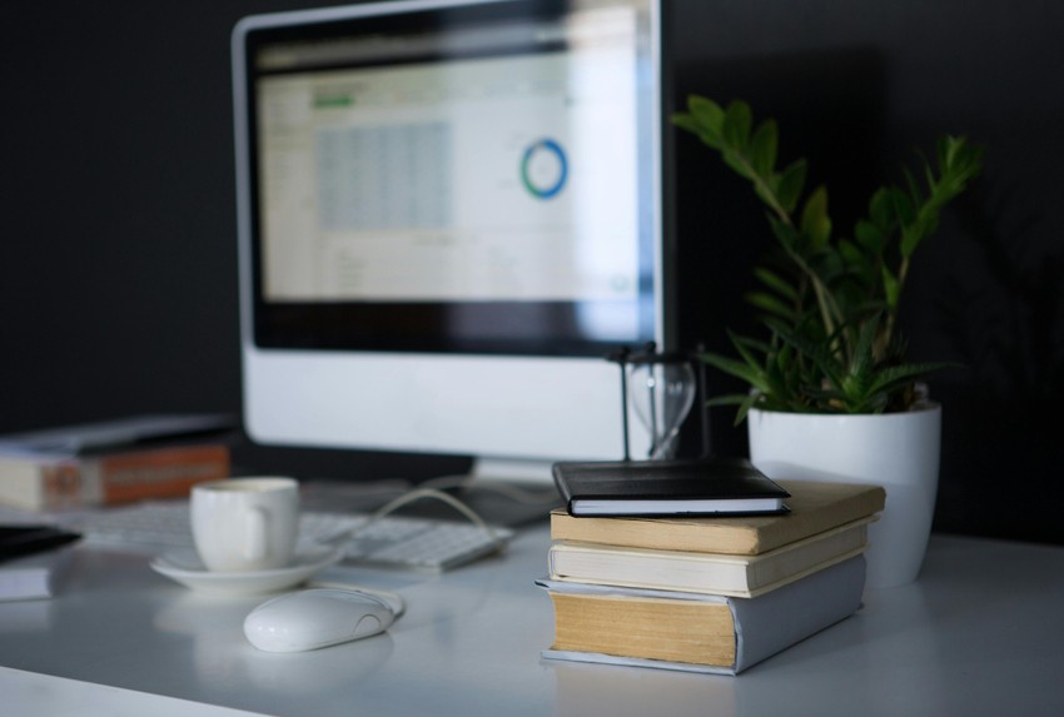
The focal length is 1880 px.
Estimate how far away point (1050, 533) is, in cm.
165.2
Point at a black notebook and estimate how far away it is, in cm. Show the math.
Location: (669, 488)
Endpoints: (556, 483), (789, 493)
Apparent span = √((789 − 556)² + (493 − 483)²) = 233 px
Physical span ≈ 15.4 cm
Depth = focal length × physical span / apparent span = 1880 × 15.4 / 233 = 124.3 cm
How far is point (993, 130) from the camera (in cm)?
165.0
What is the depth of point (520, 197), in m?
1.739
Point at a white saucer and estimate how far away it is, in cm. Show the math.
Location: (249, 578)
Endpoints: (152, 568), (342, 556)
Apparent span = √((342 − 152)² + (568 − 556)²) = 190 px
Physical span ≈ 14.6 cm
Depth = focal length × physical span / apparent span = 1880 × 14.6 / 190 = 144.5 cm
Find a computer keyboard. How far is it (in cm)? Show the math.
Location: (313, 527)
Endpoints: (73, 523), (505, 542)
Apparent span = √((505 − 73)² + (542 − 523)²) = 432 px
Physical span ≈ 37.2 cm
Depth = focal length × physical span / apparent span = 1880 × 37.2 / 432 = 161.9 cm
